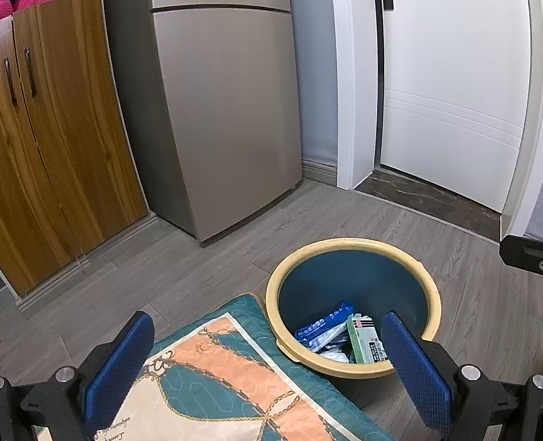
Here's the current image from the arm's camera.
(1) Quick one: depth of the patterned mat at <224, 419> (centimetres)? Round it. Number only.
Solution: 27
(2) How far does the camera sit from the wooden cabinet at <32, 143> (centimetres)? Round it. Number only.
Solution: 57
(3) Which is the closer of the two, the spot at pixel <179, 89> or the fridge at <224, 97>?
Solution: spot at pixel <179, 89>
(4) What is the distance between the camera and the white door at <455, 73> (centimetres)? Round it. Number only.
Solution: 90
(5) Checking: how far is the spot at pixel <370, 49> from my camera right now (centimetres)? Round it. Number only.
Solution: 99
(6) farther from camera: the spot at pixel <66, 157> than the spot at pixel <300, 173>? Answer yes or no.
Solution: No
(7) How far apart, point to point, are the fridge at <224, 97> and the white door at <455, 73> (centimetres)? Round it. Number only.
Solution: 97
(8) What is the distance between the patterned mat at <224, 419> and the wooden cabinet at <32, 143>, measured point to point (centimetres)? Round it. Number only.
Solution: 84
